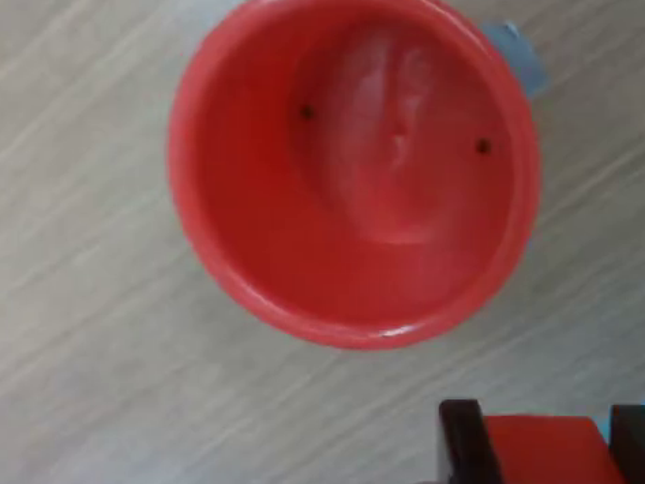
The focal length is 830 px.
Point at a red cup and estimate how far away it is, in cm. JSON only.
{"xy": [353, 157], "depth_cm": 27.7}
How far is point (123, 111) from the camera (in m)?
0.298
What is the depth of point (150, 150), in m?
0.299
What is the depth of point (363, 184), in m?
0.278
